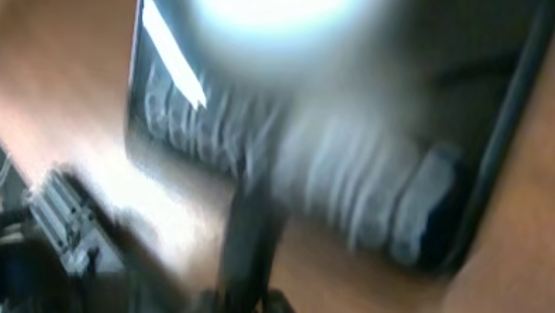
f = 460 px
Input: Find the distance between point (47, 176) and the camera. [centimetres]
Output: Approx. 57.4 cm
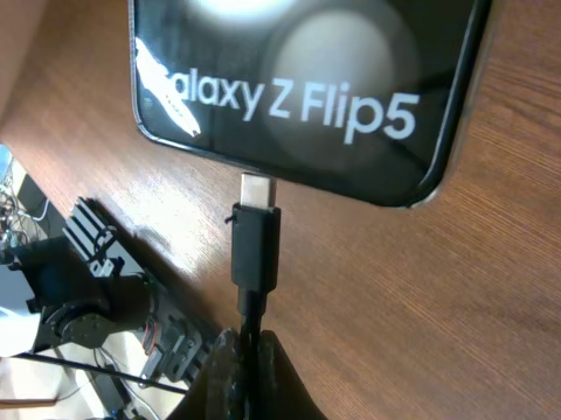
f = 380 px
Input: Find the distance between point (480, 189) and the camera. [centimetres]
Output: Approx. 31.5 cm
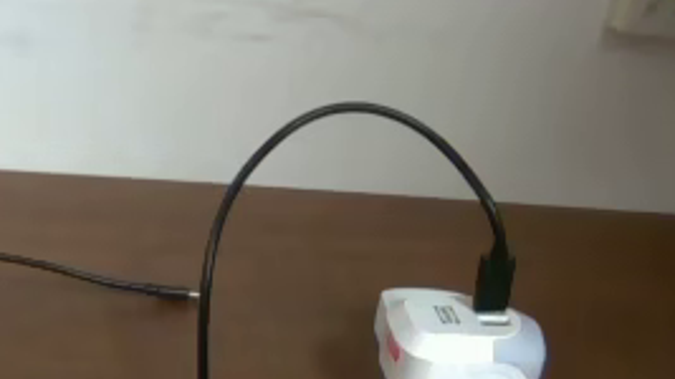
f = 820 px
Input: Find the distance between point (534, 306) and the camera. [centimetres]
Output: Approx. 52.8 cm
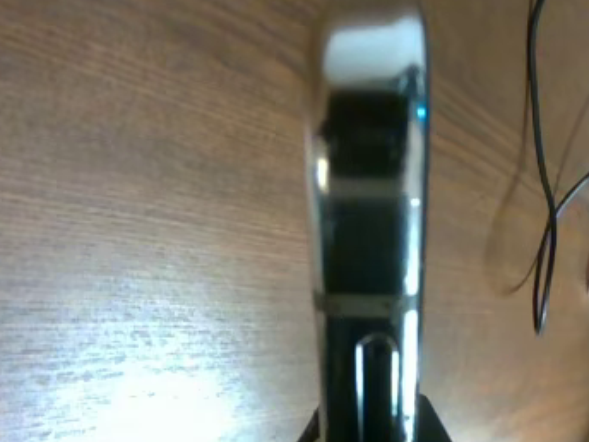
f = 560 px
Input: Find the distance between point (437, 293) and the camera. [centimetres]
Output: Approx. 37.5 cm
